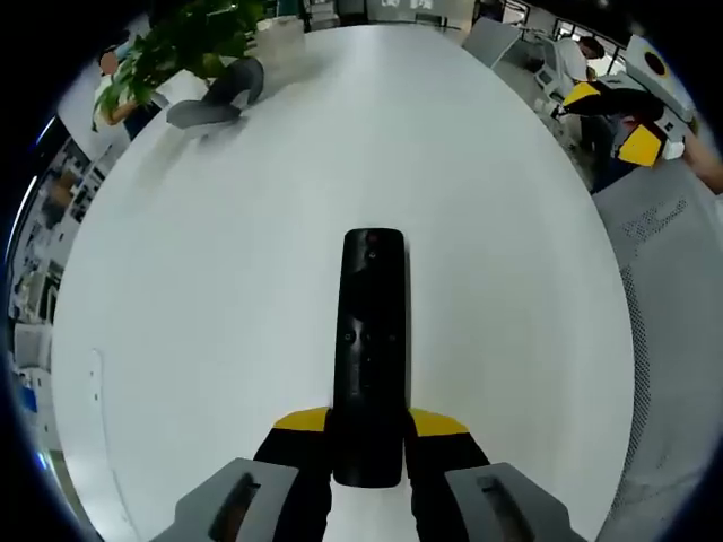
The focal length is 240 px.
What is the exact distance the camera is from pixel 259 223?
17.3 cm

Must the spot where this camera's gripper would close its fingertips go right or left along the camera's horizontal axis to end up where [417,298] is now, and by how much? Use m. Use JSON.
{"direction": "right", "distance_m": 0.030}

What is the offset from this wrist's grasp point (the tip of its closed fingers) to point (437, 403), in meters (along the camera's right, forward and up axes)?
(0.041, 0.004, -0.017)

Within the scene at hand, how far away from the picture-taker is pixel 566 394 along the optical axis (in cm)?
12.1

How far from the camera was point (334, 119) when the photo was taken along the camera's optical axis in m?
0.218

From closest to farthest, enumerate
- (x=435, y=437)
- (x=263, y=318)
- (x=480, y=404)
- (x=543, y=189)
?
1. (x=435, y=437)
2. (x=480, y=404)
3. (x=263, y=318)
4. (x=543, y=189)

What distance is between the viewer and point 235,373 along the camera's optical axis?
0.136 metres

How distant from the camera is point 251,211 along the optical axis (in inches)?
7.00

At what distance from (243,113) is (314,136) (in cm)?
17.8

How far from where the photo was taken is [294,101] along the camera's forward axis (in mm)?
245

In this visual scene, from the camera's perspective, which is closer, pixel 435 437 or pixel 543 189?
pixel 435 437

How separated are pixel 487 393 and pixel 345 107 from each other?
32.1cm

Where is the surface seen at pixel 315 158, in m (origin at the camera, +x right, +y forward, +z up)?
(-0.054, 0.195, 0.123)

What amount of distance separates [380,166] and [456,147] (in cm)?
8.5

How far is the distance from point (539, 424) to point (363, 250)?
168mm

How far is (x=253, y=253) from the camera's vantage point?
0.539 ft

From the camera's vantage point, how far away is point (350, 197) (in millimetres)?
177

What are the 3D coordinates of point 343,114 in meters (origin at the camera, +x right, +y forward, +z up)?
(-0.034, 0.221, 0.203)

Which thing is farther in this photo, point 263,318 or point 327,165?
point 327,165

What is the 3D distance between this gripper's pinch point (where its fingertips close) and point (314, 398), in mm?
37

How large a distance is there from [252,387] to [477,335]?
150mm

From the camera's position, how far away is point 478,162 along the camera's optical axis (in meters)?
0.189

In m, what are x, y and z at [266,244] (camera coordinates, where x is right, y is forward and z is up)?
(-0.081, 0.166, 0.035)

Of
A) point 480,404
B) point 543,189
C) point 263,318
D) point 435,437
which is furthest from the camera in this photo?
point 543,189

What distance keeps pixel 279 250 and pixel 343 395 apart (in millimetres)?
112

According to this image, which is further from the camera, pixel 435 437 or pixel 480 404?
pixel 480 404

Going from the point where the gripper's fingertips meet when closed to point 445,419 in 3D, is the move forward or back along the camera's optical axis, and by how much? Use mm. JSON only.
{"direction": "back", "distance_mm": 38}
